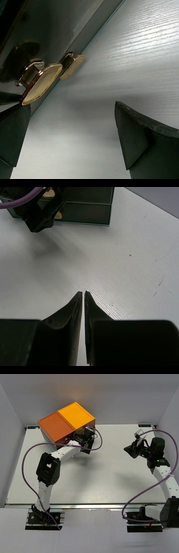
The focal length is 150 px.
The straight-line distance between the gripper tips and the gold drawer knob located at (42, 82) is 1.8 in.
